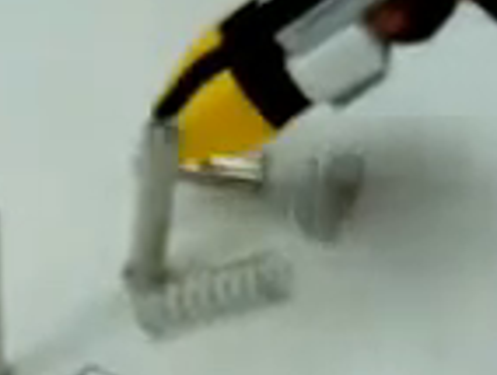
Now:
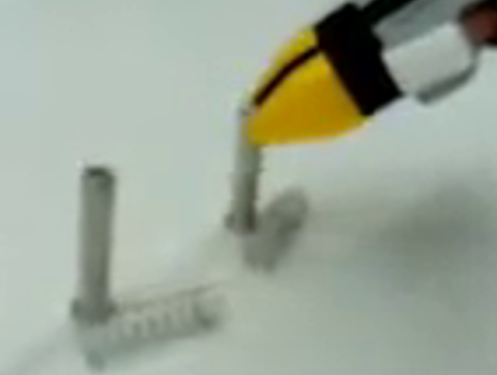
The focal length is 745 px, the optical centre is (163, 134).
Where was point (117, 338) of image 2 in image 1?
[174, 305]
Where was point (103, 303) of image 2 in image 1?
[159, 268]
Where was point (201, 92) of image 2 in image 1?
hidden
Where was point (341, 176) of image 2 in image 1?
[391, 150]
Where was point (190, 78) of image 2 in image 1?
hidden
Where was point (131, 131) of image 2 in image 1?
hidden
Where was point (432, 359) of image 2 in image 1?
out of view
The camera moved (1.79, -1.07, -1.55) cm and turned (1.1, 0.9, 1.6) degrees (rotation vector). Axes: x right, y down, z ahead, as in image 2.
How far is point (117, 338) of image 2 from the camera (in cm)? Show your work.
Same point in image 1: (174, 305)
Lens distortion: too large to triangulate
Depth ~ 25.8 cm
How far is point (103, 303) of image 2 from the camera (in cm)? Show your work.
Same point in image 1: (159, 268)
Lens distortion: small
Corrected for the turn = (159, 268) rotated by (-1.1, -0.9, -1.6) degrees = (151, 283)
Parallax in x = 151 - 103 = 48 px
Pixels from centre = 151 - 163 = -12 px
Depth = (focal length * move right - pixels from centre * move ahead) / parallax = (745 * 1.79 - (-12) * (-1.55)) / 48 = (1333.55 - 18.6) / 48 = 1314.95 / 48 = 27.4 cm
